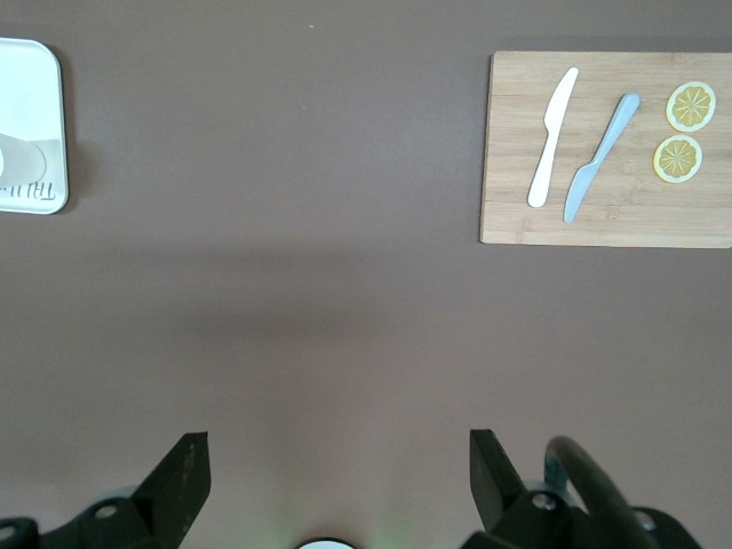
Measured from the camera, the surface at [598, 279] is 60.8 cm away.
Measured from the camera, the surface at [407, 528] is 69.3 cm away.
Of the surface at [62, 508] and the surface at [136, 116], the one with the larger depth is the surface at [62, 508].
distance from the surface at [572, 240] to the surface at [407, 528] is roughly 50.4 cm
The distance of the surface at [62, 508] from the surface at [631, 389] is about 90.3 cm.
